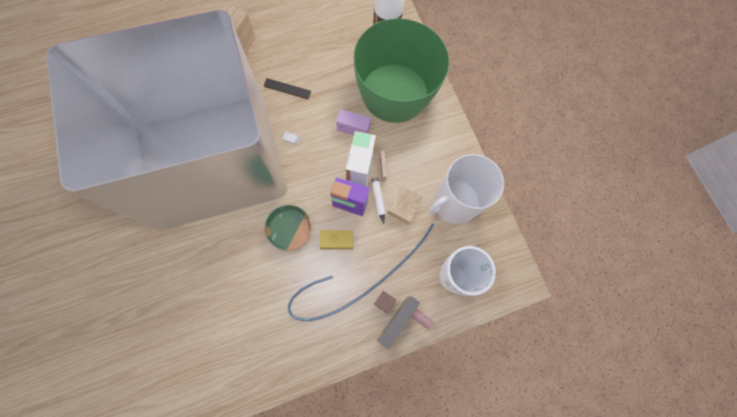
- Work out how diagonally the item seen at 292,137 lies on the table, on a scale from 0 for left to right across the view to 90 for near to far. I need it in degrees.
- 18°
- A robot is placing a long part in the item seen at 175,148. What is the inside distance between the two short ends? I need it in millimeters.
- 266 millimetres
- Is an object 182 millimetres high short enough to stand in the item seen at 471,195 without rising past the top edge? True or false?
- false
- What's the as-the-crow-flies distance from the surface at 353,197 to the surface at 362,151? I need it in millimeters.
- 85 millimetres
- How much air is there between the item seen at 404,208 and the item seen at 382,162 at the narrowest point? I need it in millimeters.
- 34 millimetres
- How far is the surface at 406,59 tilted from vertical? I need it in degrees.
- 14°
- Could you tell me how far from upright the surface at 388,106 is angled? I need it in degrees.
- 6°
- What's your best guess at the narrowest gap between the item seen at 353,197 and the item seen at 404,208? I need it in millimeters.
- 44 millimetres
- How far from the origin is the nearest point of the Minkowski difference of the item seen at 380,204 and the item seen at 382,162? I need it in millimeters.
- 6 millimetres
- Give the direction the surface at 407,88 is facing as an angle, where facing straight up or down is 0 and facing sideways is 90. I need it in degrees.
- 0°
